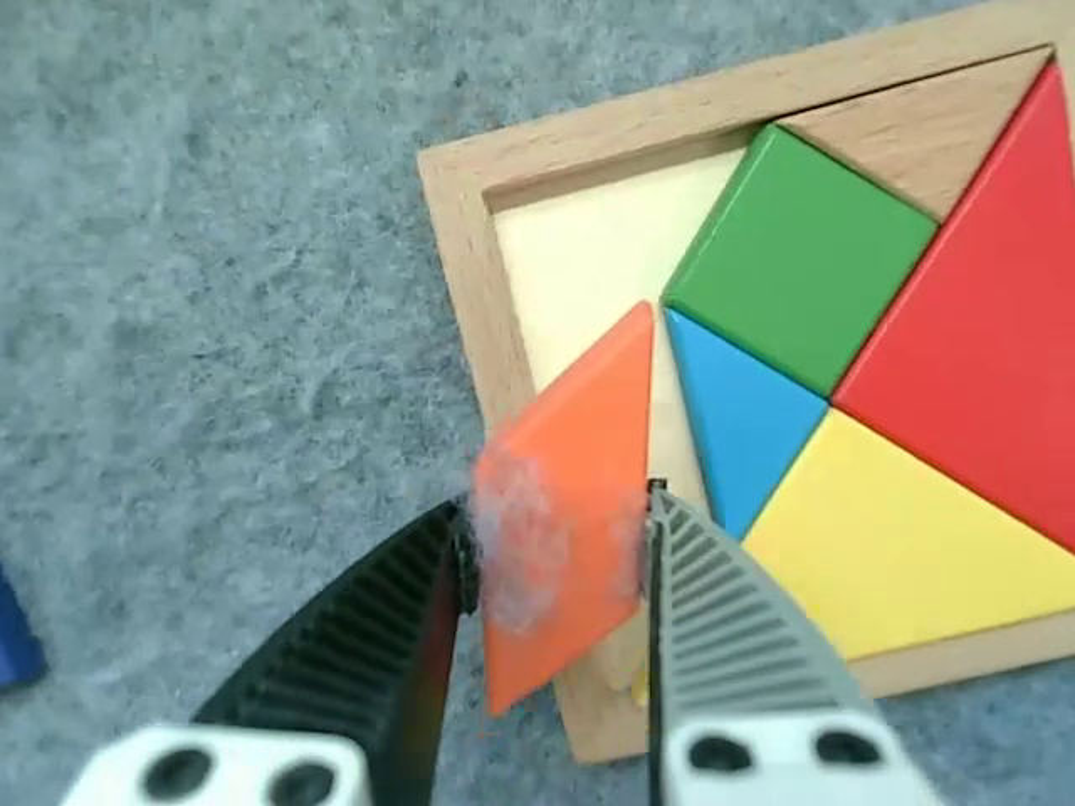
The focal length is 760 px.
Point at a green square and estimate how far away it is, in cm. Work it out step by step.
Pixel: (798, 254)
Endpoints: (745, 349), (853, 171)
Size in the image = √((853 − 745)² + (349 − 171)²) = 208 px
Physical size ≈ 3.5 cm
Depth = focal length × physical size / size in the image = 760 × 3.5 / 208 = 12.8 cm
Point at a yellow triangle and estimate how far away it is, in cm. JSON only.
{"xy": [891, 538], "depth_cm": 14.0}
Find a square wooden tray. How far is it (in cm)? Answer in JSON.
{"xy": [459, 269], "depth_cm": 13.6}
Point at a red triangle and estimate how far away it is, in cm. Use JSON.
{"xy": [983, 336], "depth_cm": 13.5}
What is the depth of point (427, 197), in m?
0.134
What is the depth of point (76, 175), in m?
0.142
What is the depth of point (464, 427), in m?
0.147
